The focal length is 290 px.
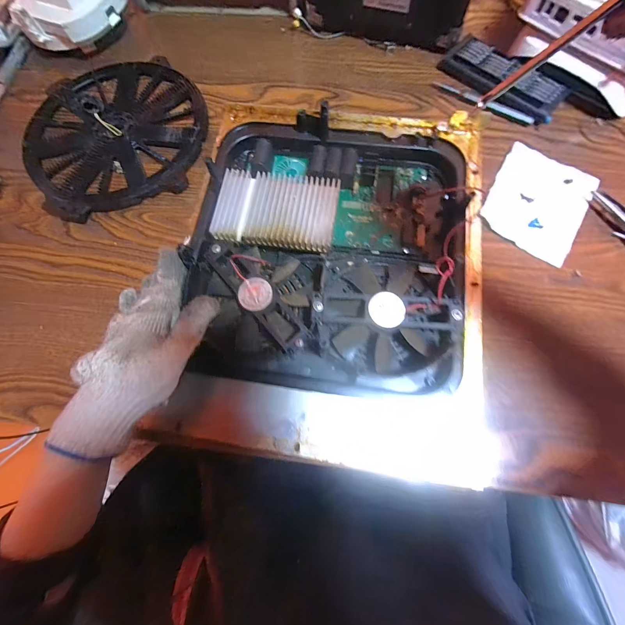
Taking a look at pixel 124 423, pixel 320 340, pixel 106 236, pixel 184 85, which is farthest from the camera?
pixel 184 85

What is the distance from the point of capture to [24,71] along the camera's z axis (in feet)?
1.305

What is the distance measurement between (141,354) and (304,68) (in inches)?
17.05

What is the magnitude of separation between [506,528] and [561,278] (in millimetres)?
363

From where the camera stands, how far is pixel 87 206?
34.0 cm

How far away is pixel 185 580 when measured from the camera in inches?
16.89

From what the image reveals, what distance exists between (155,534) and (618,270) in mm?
710

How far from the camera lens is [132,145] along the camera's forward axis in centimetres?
35.2

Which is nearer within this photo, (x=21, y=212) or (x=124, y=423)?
(x=124, y=423)

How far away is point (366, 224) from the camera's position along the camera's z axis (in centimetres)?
32.0

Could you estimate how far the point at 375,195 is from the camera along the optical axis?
329mm

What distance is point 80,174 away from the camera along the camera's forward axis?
350mm

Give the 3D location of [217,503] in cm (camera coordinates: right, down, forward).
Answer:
(-16.0, 32.0, 48.6)

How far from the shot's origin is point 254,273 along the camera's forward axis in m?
0.293

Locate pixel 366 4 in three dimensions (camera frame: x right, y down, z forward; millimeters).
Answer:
(69, -396, 373)

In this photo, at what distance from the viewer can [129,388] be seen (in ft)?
0.714

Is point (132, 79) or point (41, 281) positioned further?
point (132, 79)

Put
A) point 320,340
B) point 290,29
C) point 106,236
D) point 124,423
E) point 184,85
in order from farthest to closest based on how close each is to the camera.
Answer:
1. point 290,29
2. point 184,85
3. point 106,236
4. point 320,340
5. point 124,423

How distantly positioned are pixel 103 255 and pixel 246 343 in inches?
7.70

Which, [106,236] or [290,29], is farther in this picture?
[290,29]

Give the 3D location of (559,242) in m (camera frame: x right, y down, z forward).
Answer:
(0.274, -0.077, 0.322)

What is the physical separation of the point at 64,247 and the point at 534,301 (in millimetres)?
514
